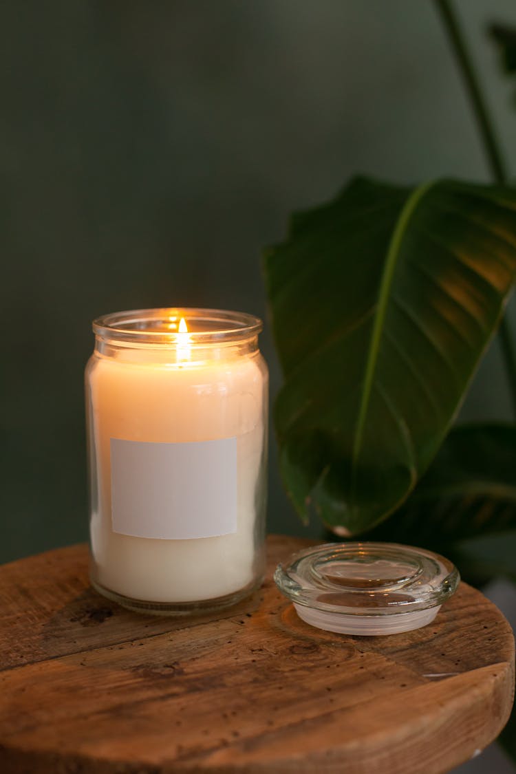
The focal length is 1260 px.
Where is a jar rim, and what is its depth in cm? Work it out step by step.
Location: (169, 322)
Opposite edges: (92, 325), (262, 325)
Size in the image = 262 − 92 = 170 px
Real size ≈ 9.0 cm
Distance = focal length × real size ÷ size in the image = 1260 × 9.0 ÷ 170 = 66.7 cm
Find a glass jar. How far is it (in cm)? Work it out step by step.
Location: (176, 459)
Opposite edges: (176, 310), (176, 610)
Size in the image = 610 − 310 = 300 px
Real size ≈ 14.4 cm
Distance = focal length × real size ÷ size in the image = 1260 × 14.4 ÷ 300 = 60.5 cm
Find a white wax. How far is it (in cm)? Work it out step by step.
Location: (177, 420)
Opposite edges: (170, 601), (193, 351)
Size in the image = √((193 − 170)² + (601 − 351)²) = 251 px
Real size ≈ 12.1 cm
Distance = focal length × real size ÷ size in the image = 1260 × 12.1 ÷ 251 = 60.7 cm
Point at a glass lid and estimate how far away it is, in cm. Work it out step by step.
Location: (367, 586)
Opposite edges: (277, 584), (455, 587)
Size in the image = √((455 − 277)² + (587 − 584)²) = 178 px
Real size ≈ 8.6 cm
Distance = focal length × real size ÷ size in the image = 1260 × 8.6 ÷ 178 = 60.9 cm
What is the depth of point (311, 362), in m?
0.70
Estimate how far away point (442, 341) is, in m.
0.70
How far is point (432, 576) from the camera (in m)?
0.62
